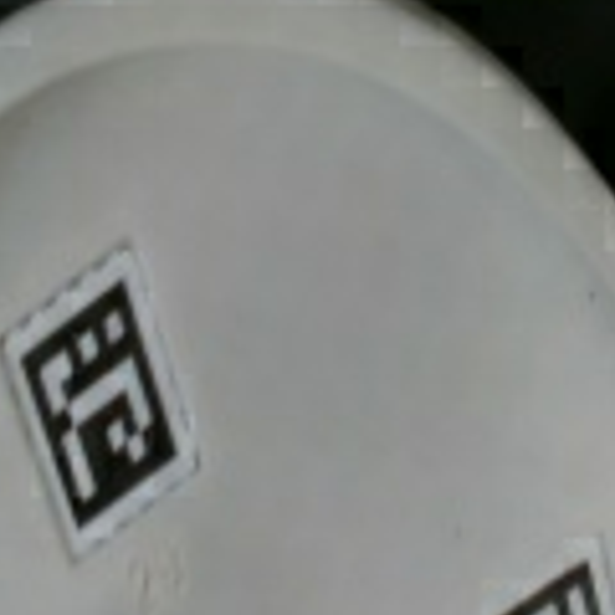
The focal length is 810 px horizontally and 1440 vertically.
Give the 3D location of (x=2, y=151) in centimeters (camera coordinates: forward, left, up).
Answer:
(13.9, 4.9, 1.4)

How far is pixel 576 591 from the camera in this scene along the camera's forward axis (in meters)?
0.145

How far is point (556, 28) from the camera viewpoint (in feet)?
0.437

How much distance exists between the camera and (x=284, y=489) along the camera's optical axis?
14.6 centimetres

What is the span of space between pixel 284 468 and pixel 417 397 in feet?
0.081

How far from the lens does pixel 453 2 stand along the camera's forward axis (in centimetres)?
13.4

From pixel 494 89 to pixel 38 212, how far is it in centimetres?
7.5

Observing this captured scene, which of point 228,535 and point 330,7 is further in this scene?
point 228,535

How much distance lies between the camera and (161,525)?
0.486 feet

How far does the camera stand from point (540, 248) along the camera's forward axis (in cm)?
13.4

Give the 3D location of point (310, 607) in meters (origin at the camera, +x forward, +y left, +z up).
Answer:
(0.149, -0.001, -0.031)

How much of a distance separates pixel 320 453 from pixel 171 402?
2.6cm

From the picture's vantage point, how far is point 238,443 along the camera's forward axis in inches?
5.70

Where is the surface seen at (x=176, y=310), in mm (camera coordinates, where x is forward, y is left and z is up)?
(141, 22, 0)

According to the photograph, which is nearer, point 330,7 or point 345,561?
point 330,7

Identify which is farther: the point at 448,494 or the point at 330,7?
the point at 448,494

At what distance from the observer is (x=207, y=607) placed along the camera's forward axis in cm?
15.0

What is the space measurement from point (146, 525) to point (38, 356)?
2.4 centimetres

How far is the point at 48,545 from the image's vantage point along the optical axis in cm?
15.0

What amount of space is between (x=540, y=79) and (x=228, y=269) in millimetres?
56

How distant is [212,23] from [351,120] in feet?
0.077
